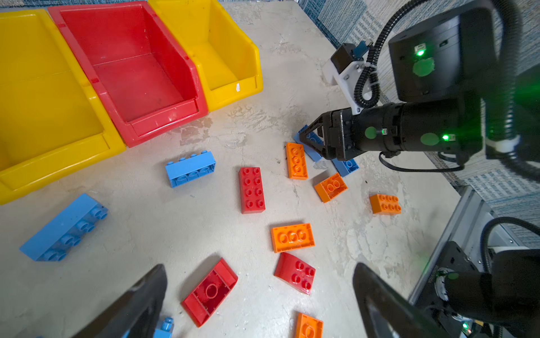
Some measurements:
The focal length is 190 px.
1. Can you tell how far the spot at pixel <151, 13> is from the camera, in cm?
Roughly 28.0 cm from the viewpoint.
2. Estimate the camera's range to the spot at pixel <358, 82>. Measure in cm.
Its depth is about 24.4 cm.
3. the spot at pixel <315, 36> or the spot at pixel <198, 170> nearer to camera
Closer: the spot at pixel <198, 170>
4. I'd like the distance from the camera to the spot at pixel <89, 297>. Measure in cm.
It's 19.7 cm away.
5. At what distance from the camera does the spot at pixel <353, 250> appear, in cm?
Its depth is about 31.2 cm.
6. Depth to the spot at pixel <185, 87>, please. Measure in cm.
Approximately 29.8 cm.
